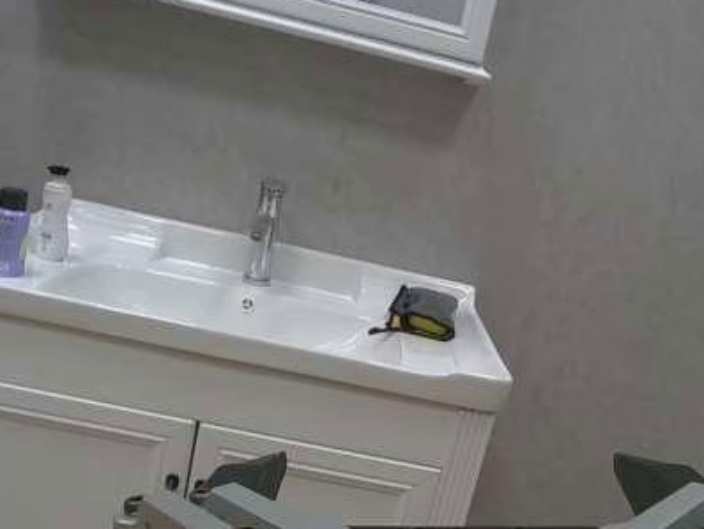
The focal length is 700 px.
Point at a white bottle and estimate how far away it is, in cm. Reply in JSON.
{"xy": [59, 191], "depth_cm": 104.5}
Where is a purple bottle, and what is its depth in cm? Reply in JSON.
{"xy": [11, 214], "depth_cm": 92.9}
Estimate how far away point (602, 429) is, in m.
1.411
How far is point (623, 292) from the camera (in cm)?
134.5
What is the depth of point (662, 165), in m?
1.289
